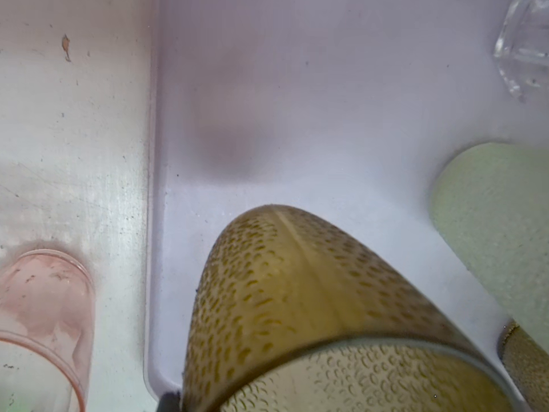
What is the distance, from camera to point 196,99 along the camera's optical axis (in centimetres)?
18.4

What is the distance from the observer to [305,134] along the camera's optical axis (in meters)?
0.21

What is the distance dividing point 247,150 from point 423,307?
0.12m

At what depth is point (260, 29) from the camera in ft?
0.59

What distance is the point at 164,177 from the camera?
0.637ft

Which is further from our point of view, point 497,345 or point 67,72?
point 497,345

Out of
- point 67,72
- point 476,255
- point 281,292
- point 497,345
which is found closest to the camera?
point 281,292

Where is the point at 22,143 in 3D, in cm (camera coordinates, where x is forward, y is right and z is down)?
(17.0, -12.7, -3.0)

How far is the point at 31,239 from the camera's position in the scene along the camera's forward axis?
0.620 feet

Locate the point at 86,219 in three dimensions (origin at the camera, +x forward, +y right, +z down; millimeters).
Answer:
(193, -103, 7)

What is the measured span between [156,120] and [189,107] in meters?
0.02

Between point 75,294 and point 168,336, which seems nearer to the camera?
point 75,294

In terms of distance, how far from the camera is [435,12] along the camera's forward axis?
0.653 ft

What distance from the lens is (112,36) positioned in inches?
6.47

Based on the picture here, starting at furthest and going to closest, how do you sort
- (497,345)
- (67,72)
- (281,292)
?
(497,345) → (67,72) → (281,292)

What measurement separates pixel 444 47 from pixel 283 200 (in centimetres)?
10.1

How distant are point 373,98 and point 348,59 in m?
0.02

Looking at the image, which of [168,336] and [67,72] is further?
[168,336]

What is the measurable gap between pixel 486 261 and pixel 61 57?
0.694 ft

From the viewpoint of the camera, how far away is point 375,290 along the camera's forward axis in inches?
3.80

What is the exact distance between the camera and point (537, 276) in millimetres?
171

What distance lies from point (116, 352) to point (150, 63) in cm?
16.9

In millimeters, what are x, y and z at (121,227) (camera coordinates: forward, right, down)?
(200, -85, 11)
